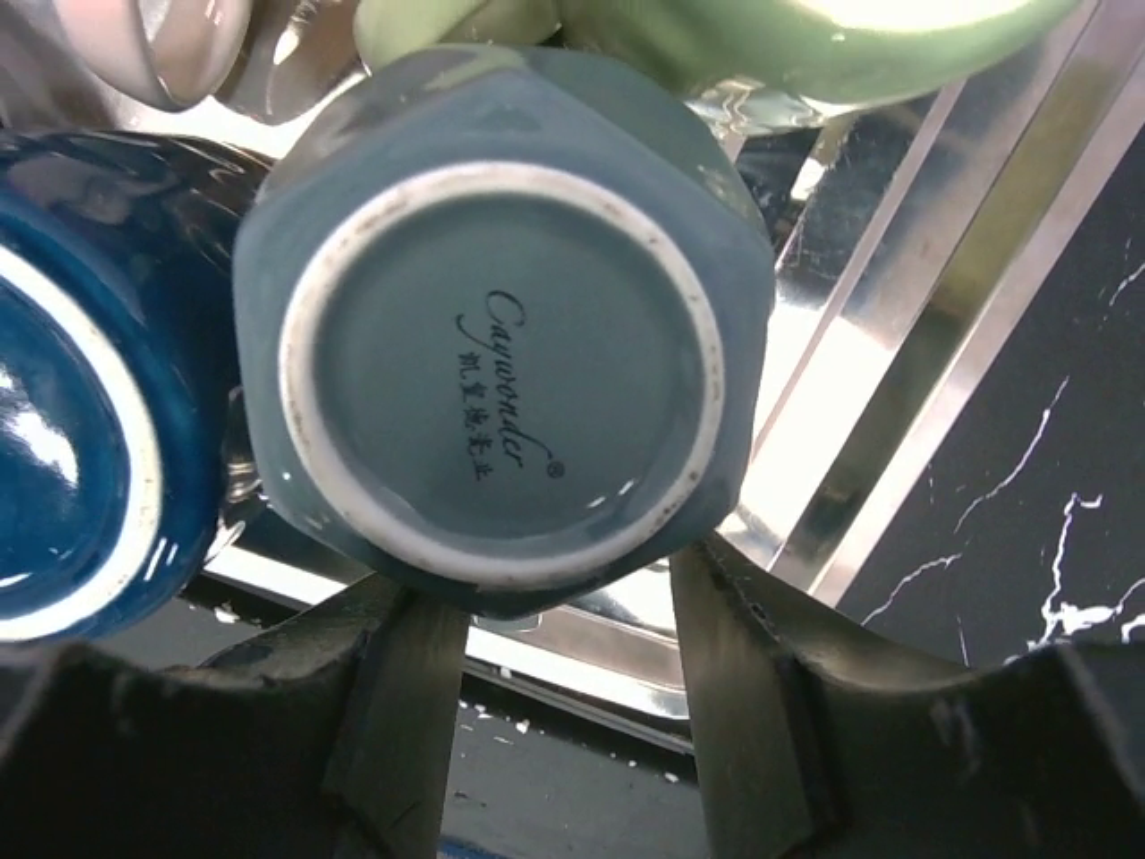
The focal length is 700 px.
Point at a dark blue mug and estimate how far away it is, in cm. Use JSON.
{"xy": [120, 403], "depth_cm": 9.7}
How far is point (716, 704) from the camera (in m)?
0.10
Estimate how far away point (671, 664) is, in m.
0.22
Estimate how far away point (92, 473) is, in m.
0.10
